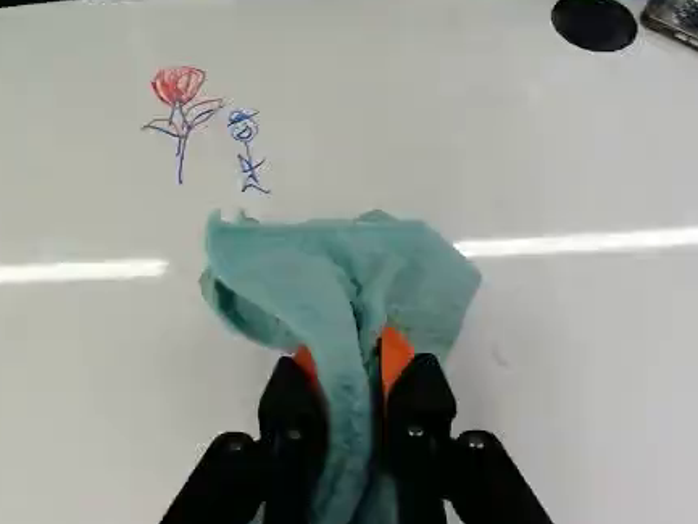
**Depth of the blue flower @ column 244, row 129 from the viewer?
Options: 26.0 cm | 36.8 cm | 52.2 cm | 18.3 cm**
36.8 cm

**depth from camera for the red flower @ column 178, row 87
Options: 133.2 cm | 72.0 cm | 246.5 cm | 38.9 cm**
38.9 cm

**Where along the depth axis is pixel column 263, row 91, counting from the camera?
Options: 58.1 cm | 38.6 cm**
38.6 cm

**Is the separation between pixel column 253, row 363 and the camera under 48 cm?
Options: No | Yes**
Yes

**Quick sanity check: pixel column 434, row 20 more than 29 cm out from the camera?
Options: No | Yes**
Yes

